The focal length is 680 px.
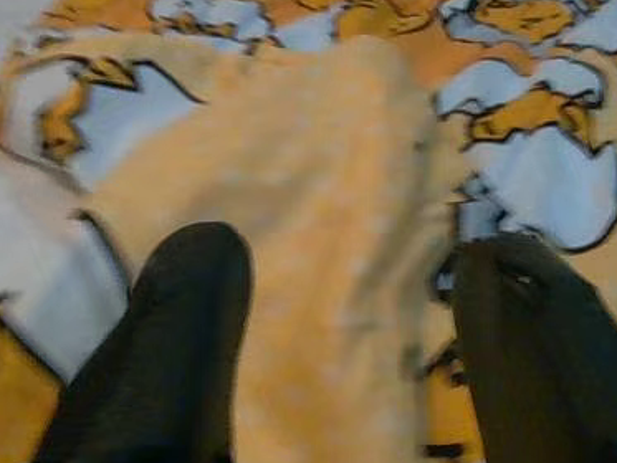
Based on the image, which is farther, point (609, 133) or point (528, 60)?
point (528, 60)

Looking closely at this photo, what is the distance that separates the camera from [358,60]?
435 mm

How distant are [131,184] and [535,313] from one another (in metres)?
0.31

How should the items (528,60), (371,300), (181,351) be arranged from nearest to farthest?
(181,351)
(371,300)
(528,60)

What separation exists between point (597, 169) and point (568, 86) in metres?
0.10

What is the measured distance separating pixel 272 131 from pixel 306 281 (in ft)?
0.33

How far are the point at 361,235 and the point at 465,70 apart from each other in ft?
1.00

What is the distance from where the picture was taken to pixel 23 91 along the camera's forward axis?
0.50m

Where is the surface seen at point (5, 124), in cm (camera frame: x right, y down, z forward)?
(-23.5, -8.3, 51.4)

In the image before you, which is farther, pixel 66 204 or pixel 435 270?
pixel 66 204

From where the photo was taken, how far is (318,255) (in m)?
0.33

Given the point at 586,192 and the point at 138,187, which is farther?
the point at 586,192

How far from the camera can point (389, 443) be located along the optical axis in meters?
0.27

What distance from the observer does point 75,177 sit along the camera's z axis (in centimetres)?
43.3

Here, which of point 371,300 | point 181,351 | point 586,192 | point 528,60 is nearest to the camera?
point 181,351

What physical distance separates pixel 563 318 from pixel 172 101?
1.437 feet

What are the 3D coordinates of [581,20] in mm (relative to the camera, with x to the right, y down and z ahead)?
(275, -213, 673)

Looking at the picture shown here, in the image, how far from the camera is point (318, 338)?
30.2cm

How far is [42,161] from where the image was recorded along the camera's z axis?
0.49m

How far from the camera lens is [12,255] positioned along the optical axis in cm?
43.8

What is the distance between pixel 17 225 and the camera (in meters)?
0.46

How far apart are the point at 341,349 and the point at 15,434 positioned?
14.0cm

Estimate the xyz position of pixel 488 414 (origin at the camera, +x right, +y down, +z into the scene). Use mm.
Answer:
(24, 24, 91)
